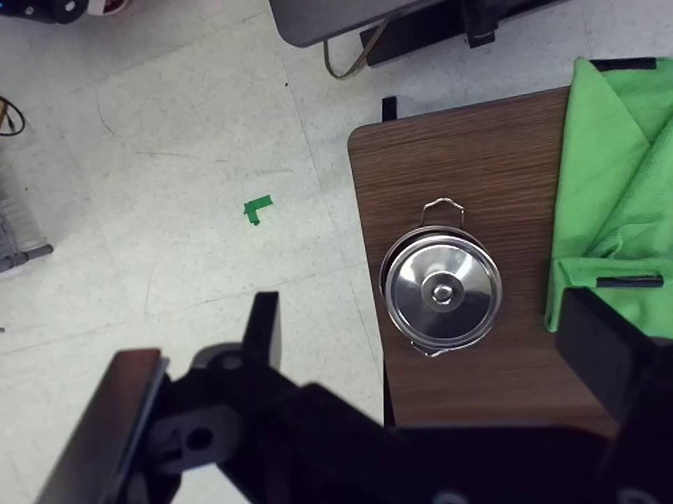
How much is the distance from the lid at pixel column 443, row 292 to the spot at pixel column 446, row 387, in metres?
about 0.114 metres

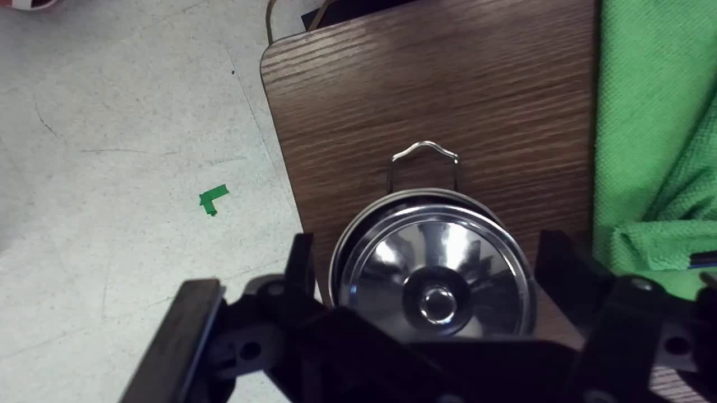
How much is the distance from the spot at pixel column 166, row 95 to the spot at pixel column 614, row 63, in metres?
about 0.984 metres

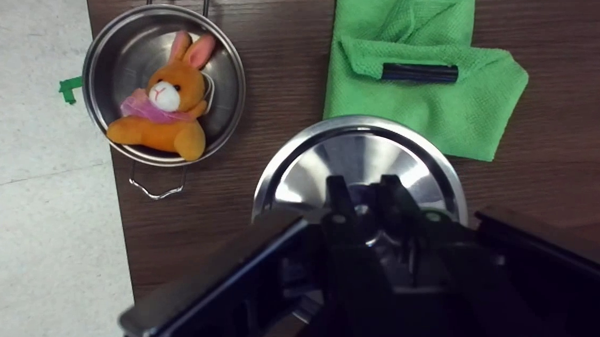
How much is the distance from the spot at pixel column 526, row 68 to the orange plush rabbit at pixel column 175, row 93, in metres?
about 0.248 metres

